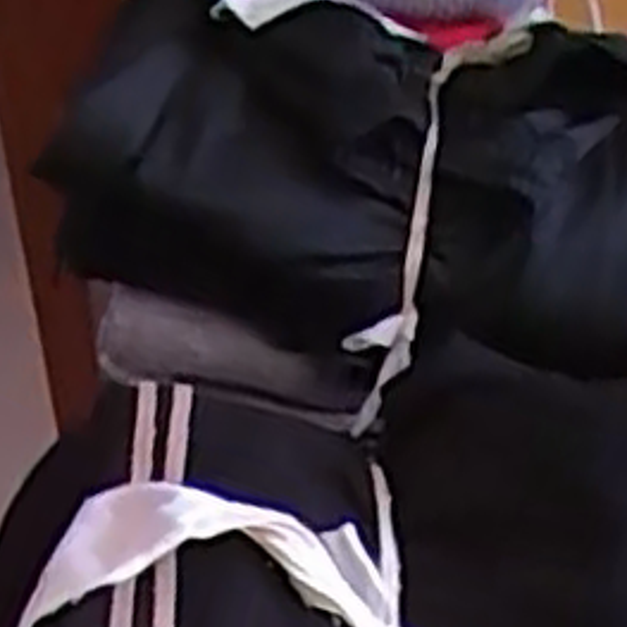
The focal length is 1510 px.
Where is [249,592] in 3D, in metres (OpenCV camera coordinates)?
(-0.019, 0.084, 0.452)

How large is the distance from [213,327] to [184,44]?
5.27 inches

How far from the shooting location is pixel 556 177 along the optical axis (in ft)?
2.139

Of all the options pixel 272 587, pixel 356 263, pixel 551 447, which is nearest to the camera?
pixel 272 587

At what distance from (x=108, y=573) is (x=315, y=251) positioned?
256 mm

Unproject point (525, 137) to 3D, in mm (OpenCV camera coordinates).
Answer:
(95, -79, 679)

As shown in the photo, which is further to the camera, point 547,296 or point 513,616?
point 547,296

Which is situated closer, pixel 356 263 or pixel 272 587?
pixel 272 587

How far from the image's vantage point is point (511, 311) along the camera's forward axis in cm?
66.3

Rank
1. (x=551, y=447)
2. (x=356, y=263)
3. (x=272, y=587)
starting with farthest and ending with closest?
(x=356, y=263), (x=551, y=447), (x=272, y=587)

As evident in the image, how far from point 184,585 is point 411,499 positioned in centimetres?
9.7

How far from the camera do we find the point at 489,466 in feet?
1.671

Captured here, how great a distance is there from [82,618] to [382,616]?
0.314 ft

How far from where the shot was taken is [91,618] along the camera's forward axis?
16.63 inches

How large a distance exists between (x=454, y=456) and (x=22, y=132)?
3.379 feet

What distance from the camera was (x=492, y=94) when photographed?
700 millimetres

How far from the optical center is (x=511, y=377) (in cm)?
56.5

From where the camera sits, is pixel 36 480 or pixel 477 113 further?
pixel 477 113

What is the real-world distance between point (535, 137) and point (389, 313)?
10.4 cm

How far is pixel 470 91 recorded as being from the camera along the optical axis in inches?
27.38

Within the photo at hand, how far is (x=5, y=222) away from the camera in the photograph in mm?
2877

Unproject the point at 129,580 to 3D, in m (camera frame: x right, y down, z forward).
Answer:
(-0.053, 0.077, 0.432)

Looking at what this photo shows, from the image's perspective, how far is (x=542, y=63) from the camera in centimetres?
70.2
